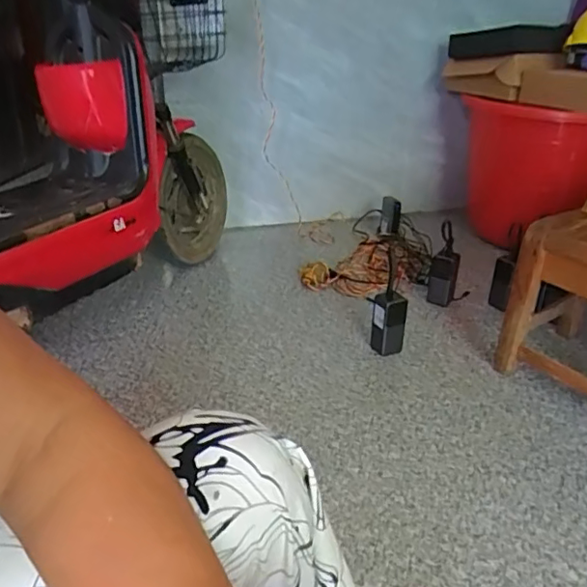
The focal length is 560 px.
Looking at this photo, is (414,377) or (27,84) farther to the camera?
(27,84)

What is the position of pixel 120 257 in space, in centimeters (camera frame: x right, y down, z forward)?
(-36.1, -7.6, 117.1)

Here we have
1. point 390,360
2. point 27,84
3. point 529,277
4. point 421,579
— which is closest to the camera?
point 421,579

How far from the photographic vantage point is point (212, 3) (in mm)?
1274

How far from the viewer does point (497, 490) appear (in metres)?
0.866

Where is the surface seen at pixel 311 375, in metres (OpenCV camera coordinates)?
(0.036, 0.165, 1.137)

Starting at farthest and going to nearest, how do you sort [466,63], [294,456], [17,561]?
[466,63]
[294,456]
[17,561]

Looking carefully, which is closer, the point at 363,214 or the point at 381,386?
the point at 381,386

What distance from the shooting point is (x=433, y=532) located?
31.28 inches

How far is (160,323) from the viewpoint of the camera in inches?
50.27

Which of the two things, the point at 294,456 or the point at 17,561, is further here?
the point at 294,456

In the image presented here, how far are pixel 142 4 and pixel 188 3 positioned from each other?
174 mm

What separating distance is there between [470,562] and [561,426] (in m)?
0.370

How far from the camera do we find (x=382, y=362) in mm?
1171

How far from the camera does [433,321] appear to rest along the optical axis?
4.384 feet

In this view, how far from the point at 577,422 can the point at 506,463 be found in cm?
21.0

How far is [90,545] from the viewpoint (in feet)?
0.830

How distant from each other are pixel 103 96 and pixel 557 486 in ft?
3.517

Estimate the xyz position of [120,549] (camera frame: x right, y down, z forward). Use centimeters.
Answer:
(-7.6, 11.3, 24.8)

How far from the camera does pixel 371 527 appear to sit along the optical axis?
80.1 cm

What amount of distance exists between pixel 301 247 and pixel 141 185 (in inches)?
26.36

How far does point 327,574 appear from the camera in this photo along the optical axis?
1.339ft

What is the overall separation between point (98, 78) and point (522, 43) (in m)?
1.181
